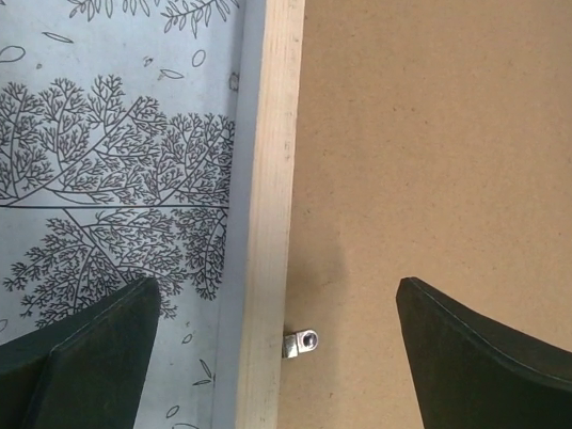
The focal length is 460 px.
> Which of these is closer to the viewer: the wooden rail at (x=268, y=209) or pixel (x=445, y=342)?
Pixel (x=445, y=342).
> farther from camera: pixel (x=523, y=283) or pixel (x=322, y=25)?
Pixel (x=523, y=283).
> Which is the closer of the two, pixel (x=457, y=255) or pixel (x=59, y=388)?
Pixel (x=59, y=388).
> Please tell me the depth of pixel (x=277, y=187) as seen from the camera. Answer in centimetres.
16.6 cm.
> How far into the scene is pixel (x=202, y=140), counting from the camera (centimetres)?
16.6 cm.
